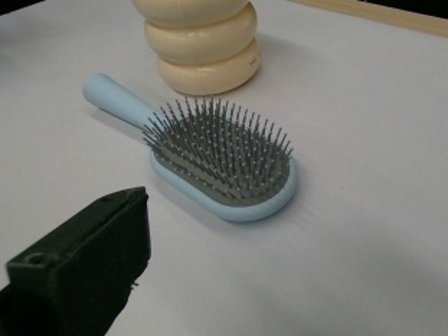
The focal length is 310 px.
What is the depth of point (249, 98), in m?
0.29
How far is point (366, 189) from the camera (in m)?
0.21
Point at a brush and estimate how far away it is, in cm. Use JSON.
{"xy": [221, 152], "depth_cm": 21.5}
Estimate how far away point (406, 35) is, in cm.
34.8
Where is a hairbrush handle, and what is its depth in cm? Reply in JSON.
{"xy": [108, 95], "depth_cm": 27.1}
